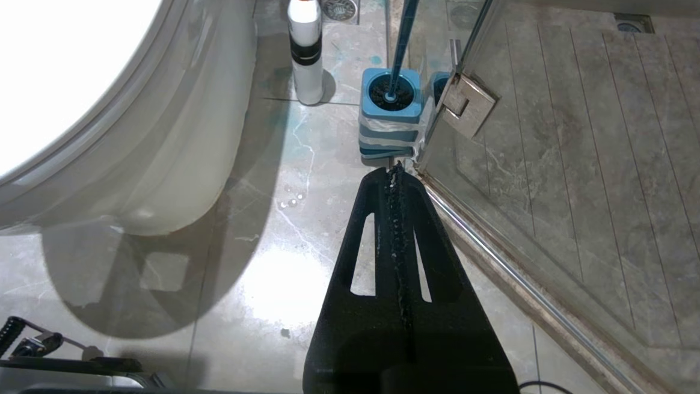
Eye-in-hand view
**Need to know the nearer one: the surface at <275, 133> or the surface at <483, 60>. Use a full sentence.**
Between the surface at <275, 133> and the surface at <483, 60>, the lens is nearest to the surface at <483, 60>.

**Estimate how far the surface at <275, 133> lies from the surface at <130, 19> in the physical scene. Use a full sentence.**
The distance separating the surface at <130, 19> and the surface at <275, 133> is roughly 49.8 cm.

**Give me the range from the camera to the surface at <130, 19>. Use a full sentence.**
The estimated depth of the surface at <130, 19> from the camera is 31.4 cm.

**ok so the surface at <317, 122> and the surface at <181, 212>, which one is further away from the camera in this shot
Use a full sentence.**
Of the pair the surface at <317, 122> and the surface at <181, 212>, the one farther out is the surface at <317, 122>.

**please estimate depth for the surface at <518, 89>
Use a full sentence.**
The distance from the camera to the surface at <518, 89> is 45.7 cm.

**So how far away from us is the surface at <610, 214> in this picture? Use a full sentence.**
The camera sees the surface at <610, 214> at a depth of 47.8 cm.

